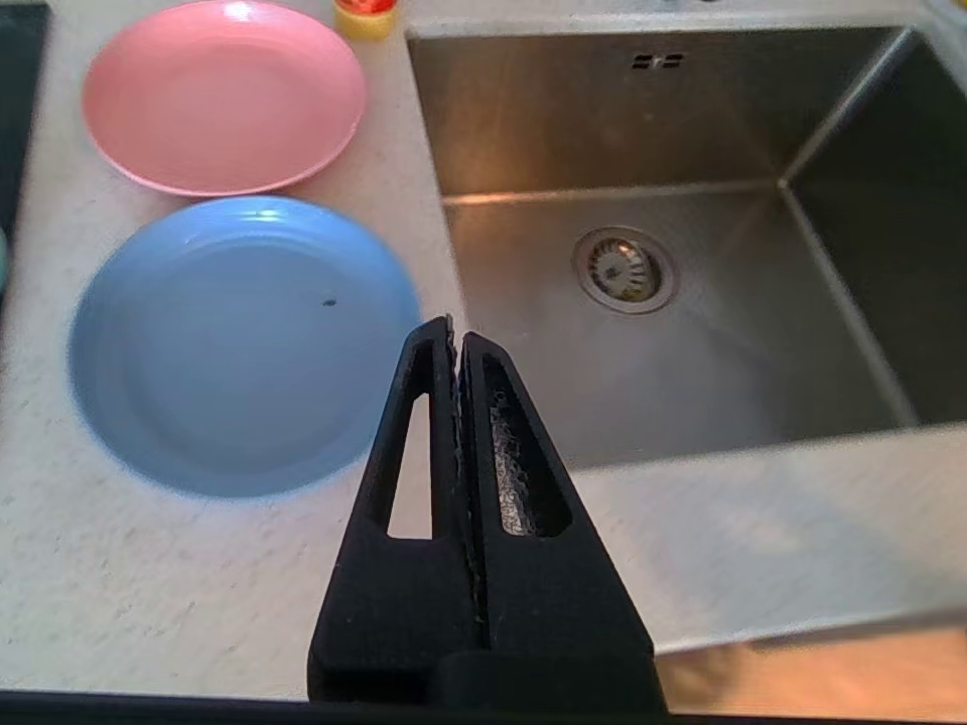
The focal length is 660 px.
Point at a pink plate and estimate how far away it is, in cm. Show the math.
Position in the image: (223, 95)
Opposite edges: (82, 98), (366, 98)
Size in pixels = 366 - 82 = 284 px
Actual size ~ 19.6 cm
Distance = focal length * actual size / size in pixels = 660 * 19.6 / 284 = 45.5 cm
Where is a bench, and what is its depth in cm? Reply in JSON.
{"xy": [142, 605], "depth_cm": 34.0}
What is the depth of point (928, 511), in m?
0.382
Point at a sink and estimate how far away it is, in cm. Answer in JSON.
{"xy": [696, 332], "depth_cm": 69.1}
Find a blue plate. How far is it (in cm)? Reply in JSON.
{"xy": [223, 351], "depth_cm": 39.8}
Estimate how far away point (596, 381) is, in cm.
65.7
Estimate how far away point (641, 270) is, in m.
0.728
